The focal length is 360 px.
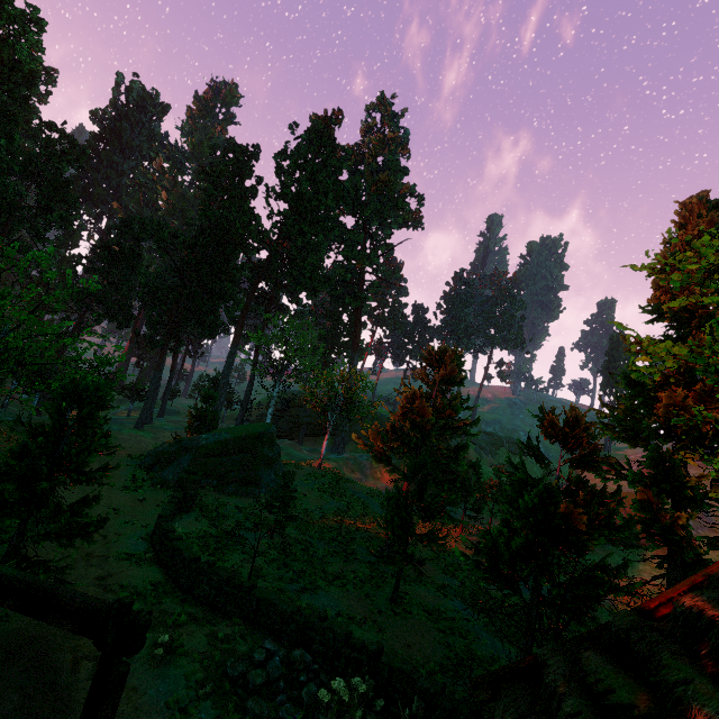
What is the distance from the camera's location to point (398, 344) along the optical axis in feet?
242

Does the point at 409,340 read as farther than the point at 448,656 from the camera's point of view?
Yes

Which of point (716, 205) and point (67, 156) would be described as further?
point (67, 156)

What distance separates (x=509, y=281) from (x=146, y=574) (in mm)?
80775

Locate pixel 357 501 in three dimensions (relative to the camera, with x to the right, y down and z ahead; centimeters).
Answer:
(-14, 1150, 2909)

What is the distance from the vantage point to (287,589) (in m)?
14.2

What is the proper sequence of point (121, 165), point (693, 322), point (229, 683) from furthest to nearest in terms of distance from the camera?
point (121, 165) → point (693, 322) → point (229, 683)

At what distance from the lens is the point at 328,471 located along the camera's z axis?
33.7 metres

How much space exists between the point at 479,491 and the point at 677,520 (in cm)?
1618

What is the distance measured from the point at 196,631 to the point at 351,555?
1080cm

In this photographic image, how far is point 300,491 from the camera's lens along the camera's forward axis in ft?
91.4

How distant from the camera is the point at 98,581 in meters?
12.2

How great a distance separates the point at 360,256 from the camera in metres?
45.8

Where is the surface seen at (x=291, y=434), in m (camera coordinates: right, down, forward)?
(-10.91, 11.99, 57.69)

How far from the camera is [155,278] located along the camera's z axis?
41.9 m

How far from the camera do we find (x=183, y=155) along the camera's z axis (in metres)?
73.1

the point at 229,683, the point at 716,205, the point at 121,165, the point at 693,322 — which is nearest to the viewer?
the point at 229,683

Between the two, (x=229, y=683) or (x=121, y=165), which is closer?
(x=229, y=683)

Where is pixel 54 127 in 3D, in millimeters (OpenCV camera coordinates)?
(-32983, -25087, 38875)

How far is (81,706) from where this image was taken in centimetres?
731

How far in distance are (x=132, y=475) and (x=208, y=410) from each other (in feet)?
20.4

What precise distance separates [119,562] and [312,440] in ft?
147

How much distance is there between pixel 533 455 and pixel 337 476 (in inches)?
934
